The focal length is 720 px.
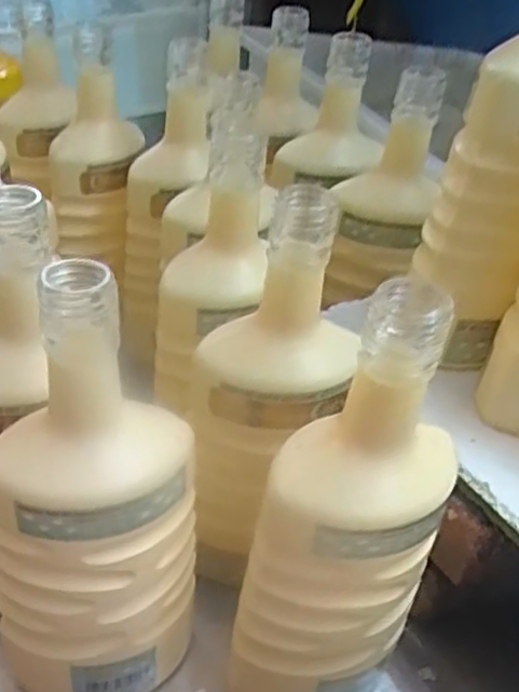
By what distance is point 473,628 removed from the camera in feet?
1.477

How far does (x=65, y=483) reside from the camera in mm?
291

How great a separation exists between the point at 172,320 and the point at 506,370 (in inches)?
7.77

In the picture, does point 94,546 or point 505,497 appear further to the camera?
point 505,497

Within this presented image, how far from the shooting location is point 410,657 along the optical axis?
433mm

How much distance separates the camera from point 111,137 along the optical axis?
0.603 m

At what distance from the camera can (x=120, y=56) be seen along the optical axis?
99.0 cm

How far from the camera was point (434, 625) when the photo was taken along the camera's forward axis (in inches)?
17.67

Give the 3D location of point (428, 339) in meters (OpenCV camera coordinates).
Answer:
(0.062, 0.000, 0.278)

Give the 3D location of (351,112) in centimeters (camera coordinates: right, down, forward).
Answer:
(6.8, -17.7, 60.8)

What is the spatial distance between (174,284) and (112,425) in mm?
165

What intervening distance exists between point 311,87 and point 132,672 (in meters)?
0.521

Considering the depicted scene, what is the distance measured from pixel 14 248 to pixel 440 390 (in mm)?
269

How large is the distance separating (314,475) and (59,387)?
4.54 inches

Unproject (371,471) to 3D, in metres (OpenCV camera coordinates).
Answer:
(0.047, 0.055, 0.308)

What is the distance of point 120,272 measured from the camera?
2.064ft

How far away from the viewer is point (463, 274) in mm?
442

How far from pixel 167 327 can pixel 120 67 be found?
0.669m

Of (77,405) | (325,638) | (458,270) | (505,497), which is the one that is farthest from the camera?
(458,270)

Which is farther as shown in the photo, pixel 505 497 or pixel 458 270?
pixel 458 270

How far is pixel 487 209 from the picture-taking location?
42.6 cm

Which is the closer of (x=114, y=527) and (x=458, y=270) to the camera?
(x=114, y=527)

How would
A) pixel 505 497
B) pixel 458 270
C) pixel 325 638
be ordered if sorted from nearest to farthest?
pixel 325 638 → pixel 505 497 → pixel 458 270
